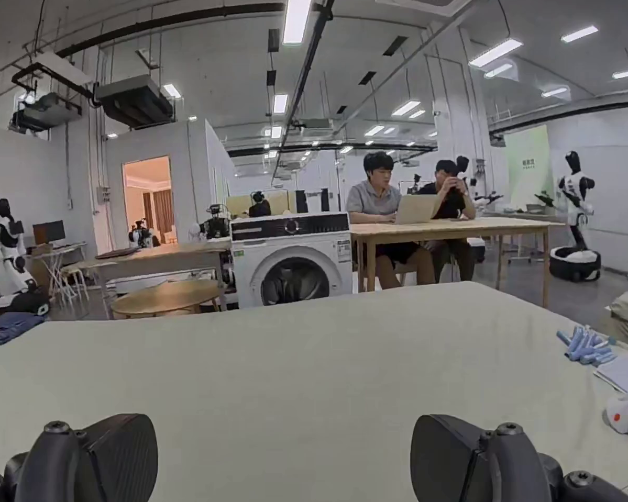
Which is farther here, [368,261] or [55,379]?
[368,261]

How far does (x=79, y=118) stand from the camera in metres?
4.420

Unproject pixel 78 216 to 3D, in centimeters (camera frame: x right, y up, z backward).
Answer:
(-462.1, 81.6, -465.3)

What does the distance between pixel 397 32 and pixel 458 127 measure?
110.50 inches

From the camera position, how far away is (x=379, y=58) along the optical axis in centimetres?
737.1

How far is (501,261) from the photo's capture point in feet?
7.903

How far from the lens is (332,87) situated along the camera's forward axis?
8433 mm

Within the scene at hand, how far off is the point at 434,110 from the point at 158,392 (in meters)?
7.588

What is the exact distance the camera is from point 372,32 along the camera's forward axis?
5.994 meters

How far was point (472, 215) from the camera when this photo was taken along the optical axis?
87.01 inches

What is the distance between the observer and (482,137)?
5.855 meters

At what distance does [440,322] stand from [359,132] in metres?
8.729

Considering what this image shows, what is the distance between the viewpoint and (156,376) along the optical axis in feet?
1.655

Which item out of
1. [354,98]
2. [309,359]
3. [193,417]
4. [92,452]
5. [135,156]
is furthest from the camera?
[354,98]

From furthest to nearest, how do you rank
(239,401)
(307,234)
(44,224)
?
(44,224), (307,234), (239,401)

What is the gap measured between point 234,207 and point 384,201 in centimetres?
554.2

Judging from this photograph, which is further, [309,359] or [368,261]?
[368,261]

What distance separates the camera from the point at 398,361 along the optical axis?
0.541m

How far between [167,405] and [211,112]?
8936mm

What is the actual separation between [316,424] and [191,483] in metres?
0.190

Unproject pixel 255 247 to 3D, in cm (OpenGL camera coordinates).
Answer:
(-27.2, 1.7, -138.3)

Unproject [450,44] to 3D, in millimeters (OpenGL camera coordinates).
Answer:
(3311, 4901, -5560)

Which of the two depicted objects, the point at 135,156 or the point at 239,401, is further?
the point at 135,156
